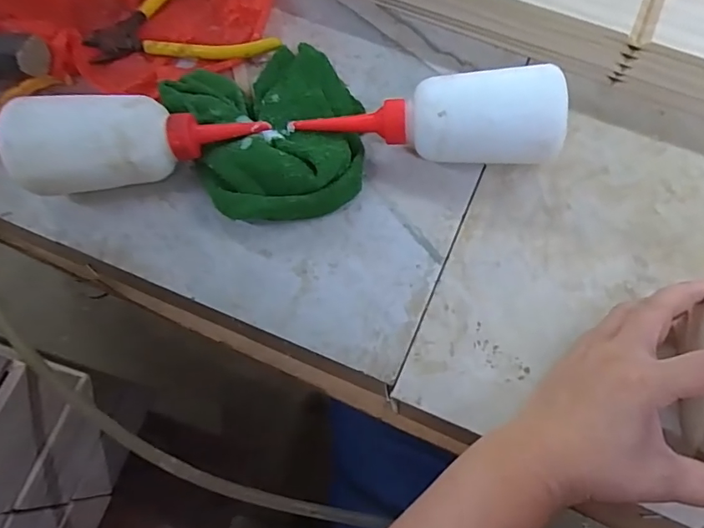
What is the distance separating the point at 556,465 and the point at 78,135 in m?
0.326

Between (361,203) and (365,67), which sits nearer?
(361,203)

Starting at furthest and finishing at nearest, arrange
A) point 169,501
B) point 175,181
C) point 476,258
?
point 169,501 → point 175,181 → point 476,258

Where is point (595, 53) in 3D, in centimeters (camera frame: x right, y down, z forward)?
(17.5, -15.2, 35.3)

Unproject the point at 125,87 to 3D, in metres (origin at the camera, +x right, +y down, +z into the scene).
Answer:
(-0.167, -0.131, 0.392)

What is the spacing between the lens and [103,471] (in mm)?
492

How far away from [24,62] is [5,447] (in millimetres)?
262

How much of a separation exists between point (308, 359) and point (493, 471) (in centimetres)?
13.4

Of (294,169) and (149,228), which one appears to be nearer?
(294,169)

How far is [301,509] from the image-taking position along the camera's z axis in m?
0.349

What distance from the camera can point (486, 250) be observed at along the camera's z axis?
1.095 ft

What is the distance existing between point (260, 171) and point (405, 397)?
170 mm

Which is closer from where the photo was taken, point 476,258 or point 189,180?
point 476,258

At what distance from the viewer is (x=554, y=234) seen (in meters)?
0.335

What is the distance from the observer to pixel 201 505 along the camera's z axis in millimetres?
522

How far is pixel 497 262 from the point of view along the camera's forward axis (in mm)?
330

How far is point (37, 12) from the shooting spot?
39.6 centimetres

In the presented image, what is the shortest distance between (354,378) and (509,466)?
11.1 centimetres

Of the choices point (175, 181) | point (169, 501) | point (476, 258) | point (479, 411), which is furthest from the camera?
point (169, 501)

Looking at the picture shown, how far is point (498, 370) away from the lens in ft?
1.005

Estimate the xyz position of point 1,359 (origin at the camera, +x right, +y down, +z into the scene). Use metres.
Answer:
(-0.232, 0.064, 0.357)

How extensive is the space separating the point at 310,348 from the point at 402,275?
7.6 cm

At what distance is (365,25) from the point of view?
0.413 metres
